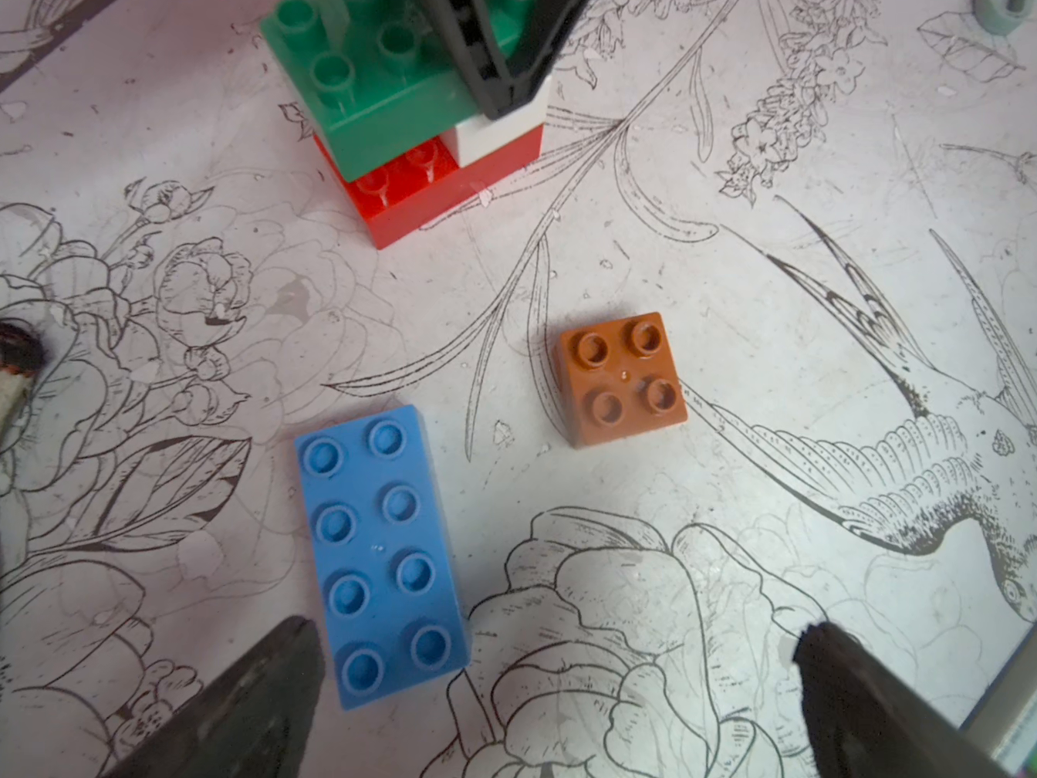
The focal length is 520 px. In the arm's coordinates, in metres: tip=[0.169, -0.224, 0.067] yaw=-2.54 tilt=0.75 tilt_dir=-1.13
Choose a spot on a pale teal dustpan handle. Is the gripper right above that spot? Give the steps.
Pale teal dustpan handle: at (1001, 9)
Going straight down, the gripper lands at: (534, 596)
Gap right in the image ≈ 0.198 m
Gap up in the image ≈ 0.217 m
Image right, in the arm's axes = (cos(yaw), sin(yaw)) = (cos(-2.54), sin(-2.54)) = (-0.824, -0.566)
Image up, in the arm's axes = (-sin(yaw), cos(yaw)) = (0.566, -0.824)
Move = gap right · image right + gap up · image up = 0.198 · (-0.824, -0.566) + 0.217 · (0.566, -0.824) = (-0.040, -0.291) m
Goal = tip + move = (0.169, -0.224) + (-0.040, -0.291) = (0.129, -0.515) m
Length of the move = √((-0.040)² + (-0.291)²) = 0.294 m
Lined up (within 0.02 m)? 0.294 ≥ 0.02, so no
